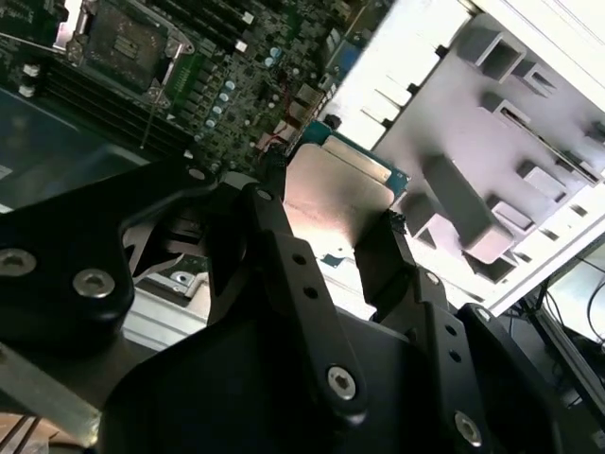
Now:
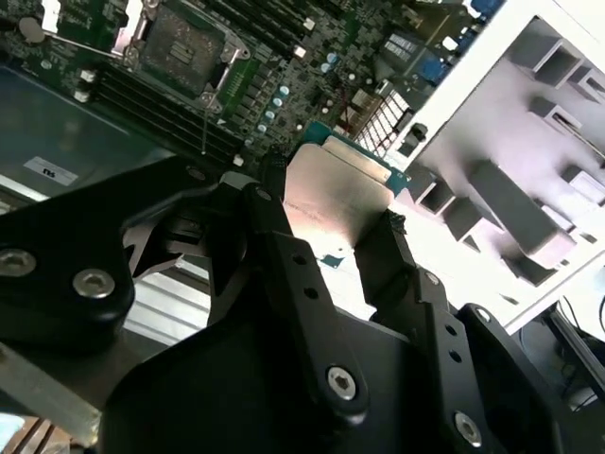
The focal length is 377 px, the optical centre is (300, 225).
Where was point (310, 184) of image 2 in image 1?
moved
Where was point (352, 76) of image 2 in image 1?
[296, 70]
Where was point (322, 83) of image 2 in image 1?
[269, 78]
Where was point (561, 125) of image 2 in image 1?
[509, 120]
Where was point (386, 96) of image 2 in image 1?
[327, 90]
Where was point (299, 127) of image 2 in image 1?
[247, 122]
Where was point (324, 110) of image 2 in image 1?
[271, 104]
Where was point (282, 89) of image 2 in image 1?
[227, 84]
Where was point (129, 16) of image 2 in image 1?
[69, 10]
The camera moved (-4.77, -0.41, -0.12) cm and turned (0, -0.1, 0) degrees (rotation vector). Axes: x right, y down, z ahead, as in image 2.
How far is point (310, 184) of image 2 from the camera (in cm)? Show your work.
Same point in image 1: it moved, so can't triangulate
Depth by eye ≈ 14.4 cm
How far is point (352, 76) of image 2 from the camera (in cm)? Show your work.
Same point in image 1: (296, 70)
Lens distortion: small
Corrected for the turn = (296, 70) rotated by (0, 0.1, 0) degrees = (297, 70)
Disparity in x = 297 - 352 = -55 px
Pixels from centre = 297 - 300 = -3 px
Depth = (focal length * move right - pixels from centre * move ahead) / disparity = (377 * (-4.77) - (-3) * (-0.12)) / (-55) = (-1798.29 - 0.36) / (-55) = -1798.65 / (-55) = 32.7 cm
